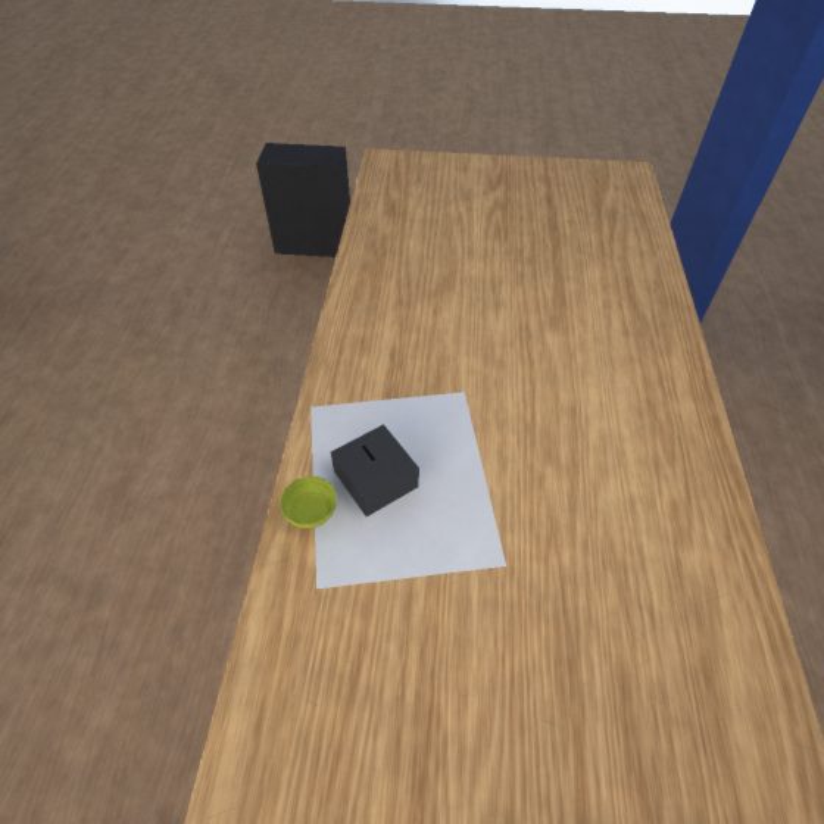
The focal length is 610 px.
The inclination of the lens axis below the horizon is 51 degrees.
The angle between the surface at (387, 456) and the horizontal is 0 degrees.
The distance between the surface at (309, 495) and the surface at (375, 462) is 12.0 cm.
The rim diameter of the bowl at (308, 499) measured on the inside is 8.3 cm.
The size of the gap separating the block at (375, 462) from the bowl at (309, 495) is 2.4 cm.
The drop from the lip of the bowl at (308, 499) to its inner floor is 3.4 cm.
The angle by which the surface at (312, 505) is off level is 1 degree.
